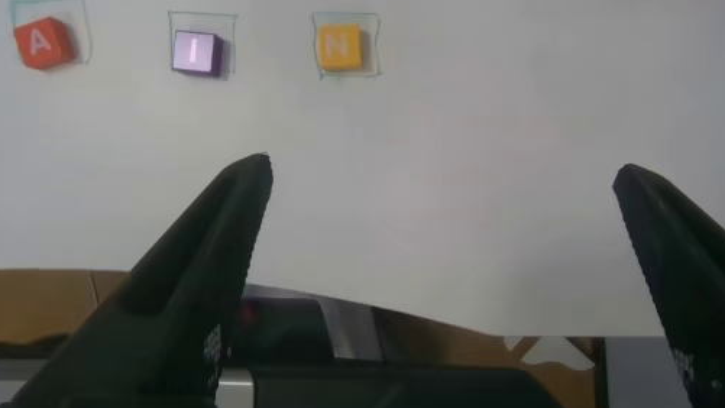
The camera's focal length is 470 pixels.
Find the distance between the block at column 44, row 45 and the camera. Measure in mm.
The block at column 44, row 45 sits about 339 mm away.
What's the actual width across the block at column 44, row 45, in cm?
Approximately 3.4 cm.
